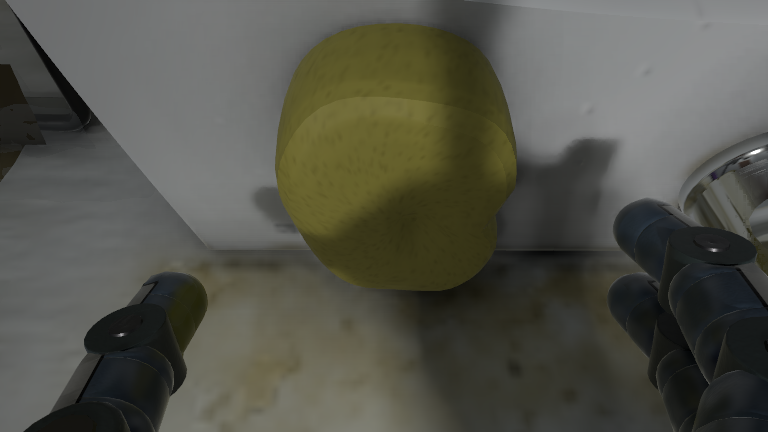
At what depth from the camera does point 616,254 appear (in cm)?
22.9

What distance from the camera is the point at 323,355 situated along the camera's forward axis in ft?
0.634

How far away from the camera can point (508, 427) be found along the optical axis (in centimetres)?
18.1

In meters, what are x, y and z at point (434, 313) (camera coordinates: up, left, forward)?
(-0.041, -0.021, 0.207)

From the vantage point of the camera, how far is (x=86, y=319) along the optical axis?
197mm

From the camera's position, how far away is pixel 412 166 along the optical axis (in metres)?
0.127

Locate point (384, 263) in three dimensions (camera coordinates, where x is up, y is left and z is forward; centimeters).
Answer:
(-1.6, 0.0, 16.2)

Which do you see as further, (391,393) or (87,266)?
(87,266)

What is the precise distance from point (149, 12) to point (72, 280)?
0.134 metres

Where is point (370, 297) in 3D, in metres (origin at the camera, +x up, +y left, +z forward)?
(-0.035, 0.006, 0.209)

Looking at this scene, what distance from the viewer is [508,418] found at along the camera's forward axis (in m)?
0.183

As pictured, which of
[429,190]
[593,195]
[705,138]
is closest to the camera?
[429,190]

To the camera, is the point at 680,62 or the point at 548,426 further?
the point at 548,426

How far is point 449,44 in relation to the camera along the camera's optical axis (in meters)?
0.125

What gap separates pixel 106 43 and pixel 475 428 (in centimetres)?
17.2

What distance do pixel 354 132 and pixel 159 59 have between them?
6.3 cm

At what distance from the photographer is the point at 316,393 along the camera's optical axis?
18.5 cm

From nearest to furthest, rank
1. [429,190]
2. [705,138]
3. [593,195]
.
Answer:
1. [429,190]
2. [705,138]
3. [593,195]

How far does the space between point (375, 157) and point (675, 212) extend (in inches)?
2.67

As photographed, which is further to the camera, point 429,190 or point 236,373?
point 236,373

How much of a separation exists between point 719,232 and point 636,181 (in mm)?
102

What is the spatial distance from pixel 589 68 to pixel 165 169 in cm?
14.3

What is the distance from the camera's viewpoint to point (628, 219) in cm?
10.5
